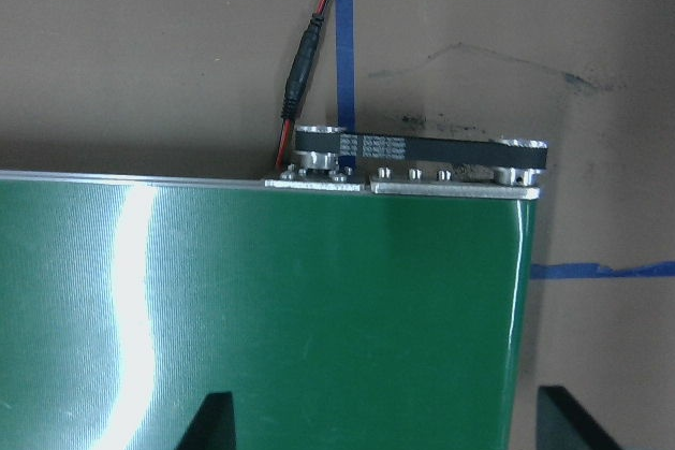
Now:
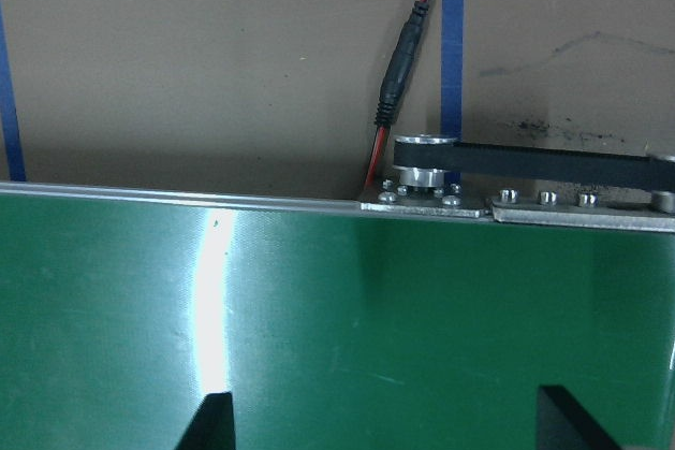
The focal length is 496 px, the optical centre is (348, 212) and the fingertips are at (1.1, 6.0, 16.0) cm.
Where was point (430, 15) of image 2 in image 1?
[326, 25]
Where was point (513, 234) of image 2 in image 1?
[387, 204]
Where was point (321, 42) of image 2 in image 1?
[233, 46]
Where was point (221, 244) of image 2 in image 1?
[143, 219]
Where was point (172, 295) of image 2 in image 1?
[95, 268]
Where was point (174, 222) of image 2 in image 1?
[97, 200]
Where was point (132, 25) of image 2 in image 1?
[61, 26]
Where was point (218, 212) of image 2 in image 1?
[138, 189]
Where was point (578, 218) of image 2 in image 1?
[435, 189]
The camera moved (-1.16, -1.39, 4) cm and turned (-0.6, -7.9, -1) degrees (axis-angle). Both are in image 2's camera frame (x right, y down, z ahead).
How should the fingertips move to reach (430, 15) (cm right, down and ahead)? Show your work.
Match in image 1: (326, 25)
Lens distortion: small
Without the rotation = (326, 25) rotated by (0.6, 7.9, 1) degrees = (398, 19)
Parallax in x = 398 - 430 = -32 px
Pixels from centre = 398 - 348 = 50 px
Depth = (focal length * move right - pixels from centre * move ahead) / parallax = (496 * (-1.16) - 50 * 4) / (-32) = (-575.36 - 200) / (-32) = -775.36 / (-32) = 24.2 cm
Right of the camera = (x - centre x) * depth / focal length = (430 - 348) * 24.2 / 496 = 4.0 cm
Down from the camera = (y - centre y) * depth / focal length = (15 - 212) * 24.2 / 496 = -9.6 cm
Offset = (right, down, depth) - fingertips = (4.0, -9.6, 24.2) - (1.1, 6.0, 16.0) = (2.9, -15.6, 8.2) cm
Between the fingers? no
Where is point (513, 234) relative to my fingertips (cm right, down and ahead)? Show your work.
Match in image 1: (387, 204)
Lens distortion: small
Without the rotation = (387, 204) rotated by (0.6, 7.9, 1) degrees = (457, 200)
Parallax in x = 457 - 513 = -56 px
Pixels from centre = 457 - 348 = 109 px
Depth = (focal length * move right - pixels from centre * move ahead) / parallax = (496 * (-1.16) - 109 * 4) / (-56) = (-575.36 - 436) / (-56) = -1011.36 / (-56) = 18.1 cm
Right of the camera = (x - centre x) * depth / focal length = (513 - 348) * 18.1 / 496 = 6.0 cm
Down from the camera = (y - centre y) * depth / focal length = (234 - 212) * 18.1 / 496 = 0.8 cm
Offset = (right, down, depth) - fingertips = (6.0, 0.8, 18.1) - (1.1, 6.0, 16.0) = (4.9, -5.2, 2.1) cm
Between the fingers? no
